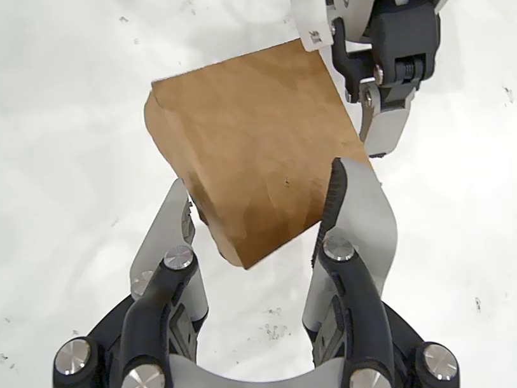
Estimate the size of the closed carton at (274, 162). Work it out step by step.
Real size ~ 7.8 cm
Edge pixels: (215, 63), (312, 225)
Size in pixels = sqrt((312 - 215)**2 + (225 - 63)**2) = 189 px
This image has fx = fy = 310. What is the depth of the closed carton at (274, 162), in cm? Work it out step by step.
Depth = focal length * real size / size in pixels = 310 * 7.8 / 189 = 12.8 cm
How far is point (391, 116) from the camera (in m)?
0.15
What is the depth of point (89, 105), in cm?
21.1
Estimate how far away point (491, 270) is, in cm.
24.0
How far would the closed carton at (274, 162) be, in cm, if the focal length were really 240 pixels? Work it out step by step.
Depth = focal length * real size / size in pixels = 240 * 7.8 / 189 = 9.9 cm
